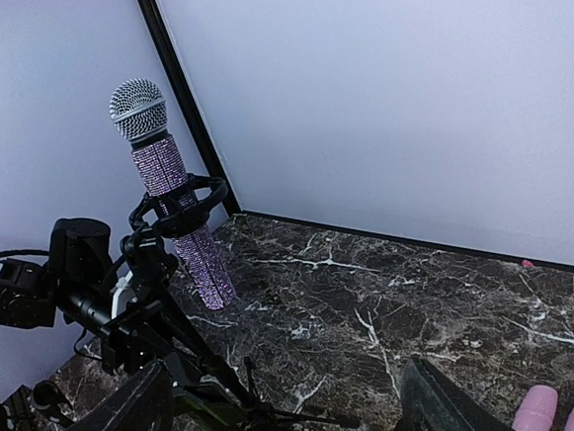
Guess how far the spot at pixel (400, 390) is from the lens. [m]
The spot at pixel (400, 390) sits 0.369 meters from the camera.
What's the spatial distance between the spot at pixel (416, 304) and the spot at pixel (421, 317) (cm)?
Between the spot at pixel (416, 304) and the spot at pixel (421, 317), the distance is 2.7 centimeters.
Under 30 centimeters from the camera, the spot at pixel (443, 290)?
nope
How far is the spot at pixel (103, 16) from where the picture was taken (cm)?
In this image, the depth of the spot at pixel (103, 16) is roughly 59.1 centimeters.
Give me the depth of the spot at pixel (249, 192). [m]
The camera is separated from the spot at pixel (249, 192) by 0.873 meters.
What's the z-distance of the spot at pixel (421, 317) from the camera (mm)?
The distance between the lens and the spot at pixel (421, 317) is 451 millimeters.
